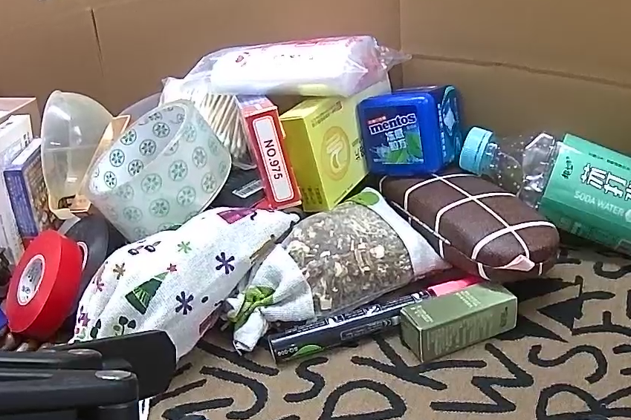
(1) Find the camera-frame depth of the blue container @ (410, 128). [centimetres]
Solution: 35.7 cm
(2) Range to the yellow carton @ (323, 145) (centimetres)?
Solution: 34.0 cm
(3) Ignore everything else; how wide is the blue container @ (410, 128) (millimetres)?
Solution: 70 mm
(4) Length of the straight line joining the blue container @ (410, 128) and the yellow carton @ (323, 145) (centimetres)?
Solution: 6.0 cm
